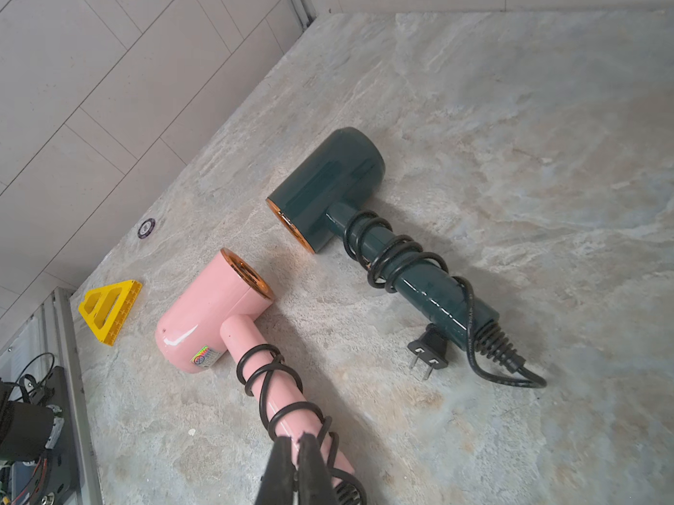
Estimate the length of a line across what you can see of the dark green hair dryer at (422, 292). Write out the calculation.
Real size ≈ 24.8 cm
Edges: (306, 159), (502, 384)
Size in the image = sqrt((502 - 306)^2 + (384 - 159)^2) = 298 px
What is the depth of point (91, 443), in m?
0.423
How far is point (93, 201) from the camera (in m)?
0.645
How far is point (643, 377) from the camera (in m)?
0.197
